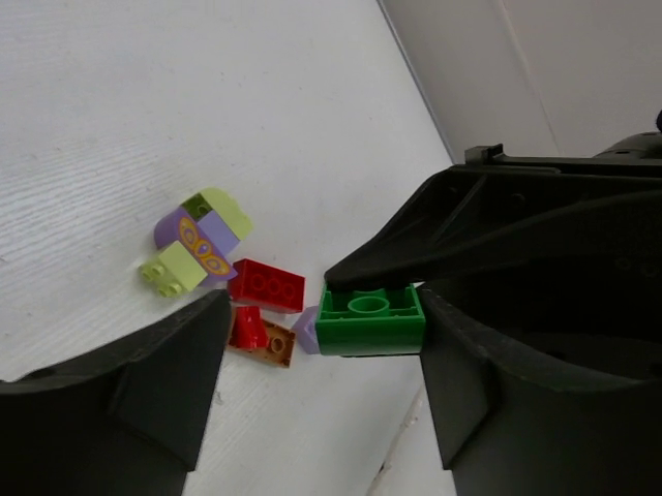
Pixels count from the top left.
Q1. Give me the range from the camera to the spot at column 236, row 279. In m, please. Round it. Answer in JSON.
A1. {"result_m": 0.32}

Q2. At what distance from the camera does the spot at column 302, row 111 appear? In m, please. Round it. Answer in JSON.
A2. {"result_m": 0.44}

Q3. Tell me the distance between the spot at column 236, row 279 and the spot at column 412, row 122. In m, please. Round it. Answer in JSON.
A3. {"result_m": 0.43}

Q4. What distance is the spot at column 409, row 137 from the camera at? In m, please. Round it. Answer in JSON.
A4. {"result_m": 0.61}

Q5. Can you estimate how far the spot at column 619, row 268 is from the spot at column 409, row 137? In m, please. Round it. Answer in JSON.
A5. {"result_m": 0.50}

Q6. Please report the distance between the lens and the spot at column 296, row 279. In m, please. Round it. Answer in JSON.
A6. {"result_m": 0.35}

